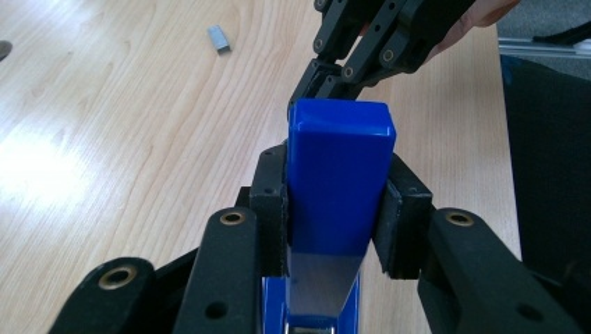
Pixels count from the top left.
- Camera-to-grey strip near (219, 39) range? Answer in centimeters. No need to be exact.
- In camera coordinates, the grey strip near (219, 39) has a depth of 29 centimetres.
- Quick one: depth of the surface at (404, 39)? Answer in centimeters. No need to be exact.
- In camera coordinates, the surface at (404, 39) has a depth of 13 centimetres.
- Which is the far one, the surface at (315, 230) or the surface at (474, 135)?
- Between the surface at (315, 230) and the surface at (474, 135), the greater distance from the camera belongs to the surface at (474, 135).
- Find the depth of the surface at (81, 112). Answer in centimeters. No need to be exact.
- The surface at (81, 112) sits 27 centimetres from the camera.
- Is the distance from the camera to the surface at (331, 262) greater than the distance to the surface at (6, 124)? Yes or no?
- no
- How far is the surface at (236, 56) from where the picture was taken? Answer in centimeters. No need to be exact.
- From where the picture was taken, the surface at (236, 56) is about 28 centimetres away.
